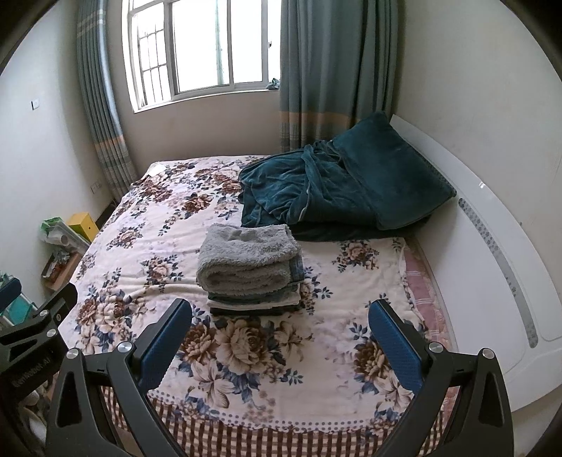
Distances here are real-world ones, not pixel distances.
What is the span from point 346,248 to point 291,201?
318 mm

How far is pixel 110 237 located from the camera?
0.969m

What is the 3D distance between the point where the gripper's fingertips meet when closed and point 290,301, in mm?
544

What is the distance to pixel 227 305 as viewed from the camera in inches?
25.96

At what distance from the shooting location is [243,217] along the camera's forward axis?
3.413ft

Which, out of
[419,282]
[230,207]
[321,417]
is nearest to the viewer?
[321,417]

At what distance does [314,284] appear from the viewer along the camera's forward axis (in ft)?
2.609

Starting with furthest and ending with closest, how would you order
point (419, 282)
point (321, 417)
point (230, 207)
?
point (230, 207) > point (419, 282) > point (321, 417)

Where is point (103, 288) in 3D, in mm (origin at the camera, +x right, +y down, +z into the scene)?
(-805, 242, 717)

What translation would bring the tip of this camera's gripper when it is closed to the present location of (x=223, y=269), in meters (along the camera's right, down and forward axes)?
(-0.156, 0.054, 0.432)

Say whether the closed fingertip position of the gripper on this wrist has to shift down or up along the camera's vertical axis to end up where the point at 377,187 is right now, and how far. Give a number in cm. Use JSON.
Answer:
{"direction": "up", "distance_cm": 25.5}

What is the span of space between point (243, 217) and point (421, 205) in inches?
32.79

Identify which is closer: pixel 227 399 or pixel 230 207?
pixel 227 399

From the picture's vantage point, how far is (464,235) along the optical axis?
2.207 feet

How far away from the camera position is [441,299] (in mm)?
726

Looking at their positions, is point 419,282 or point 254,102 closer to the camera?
point 419,282

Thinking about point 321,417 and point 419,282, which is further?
point 419,282

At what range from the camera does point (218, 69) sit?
1379 mm

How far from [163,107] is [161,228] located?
3.880 feet

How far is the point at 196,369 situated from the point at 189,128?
1732 mm

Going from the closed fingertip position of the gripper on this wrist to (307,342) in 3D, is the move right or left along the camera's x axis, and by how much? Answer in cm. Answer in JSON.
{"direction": "right", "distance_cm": 8.1}

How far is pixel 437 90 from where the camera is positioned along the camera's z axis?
30.37 inches

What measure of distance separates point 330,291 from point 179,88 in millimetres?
2030

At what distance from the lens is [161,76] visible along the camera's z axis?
140.3 centimetres

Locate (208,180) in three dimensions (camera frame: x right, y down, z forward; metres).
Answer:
(-0.476, -0.360, 1.334)

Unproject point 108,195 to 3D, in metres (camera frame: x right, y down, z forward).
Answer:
(-1.943, -0.451, 1.847)

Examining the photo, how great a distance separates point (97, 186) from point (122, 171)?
1.162 ft
